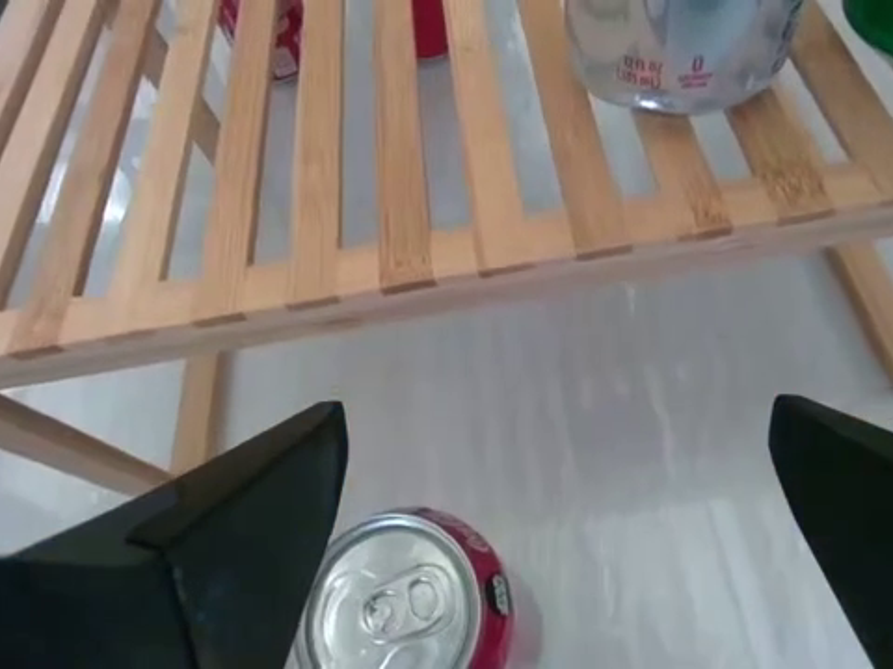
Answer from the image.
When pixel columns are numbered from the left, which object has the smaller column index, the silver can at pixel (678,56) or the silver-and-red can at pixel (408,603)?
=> the silver-and-red can
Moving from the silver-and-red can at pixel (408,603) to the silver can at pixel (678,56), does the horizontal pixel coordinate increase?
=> yes
